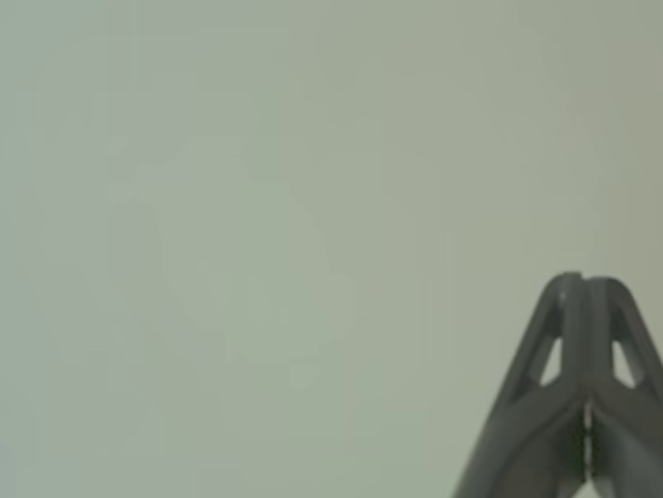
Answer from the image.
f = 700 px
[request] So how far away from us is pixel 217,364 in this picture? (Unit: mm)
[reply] 882 mm
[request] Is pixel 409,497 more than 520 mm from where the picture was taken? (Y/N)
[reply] Y
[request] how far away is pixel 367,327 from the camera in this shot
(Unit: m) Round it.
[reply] 0.83 m
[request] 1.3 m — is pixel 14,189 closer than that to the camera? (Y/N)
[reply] Y
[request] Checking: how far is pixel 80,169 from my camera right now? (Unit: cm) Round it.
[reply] 79 cm
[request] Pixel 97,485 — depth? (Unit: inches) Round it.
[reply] 39 in
